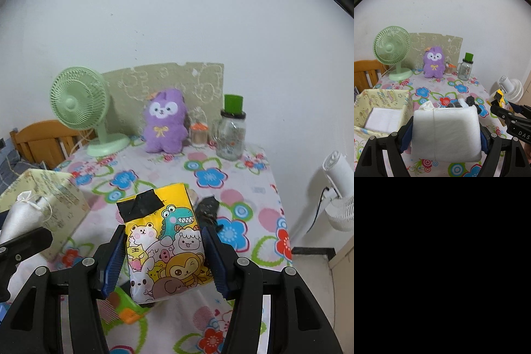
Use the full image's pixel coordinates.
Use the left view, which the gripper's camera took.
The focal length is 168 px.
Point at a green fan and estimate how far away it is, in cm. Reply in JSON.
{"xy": [79, 108], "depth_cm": 40.3}
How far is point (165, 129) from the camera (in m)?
0.478
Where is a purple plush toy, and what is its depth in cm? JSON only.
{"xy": [165, 121], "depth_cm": 47.5}
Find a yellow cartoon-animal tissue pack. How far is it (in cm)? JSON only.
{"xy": [166, 245], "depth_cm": 9.8}
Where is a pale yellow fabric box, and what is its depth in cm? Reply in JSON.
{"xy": [57, 195], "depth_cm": 24.9}
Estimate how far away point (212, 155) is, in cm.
49.4
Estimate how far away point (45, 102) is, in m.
0.669
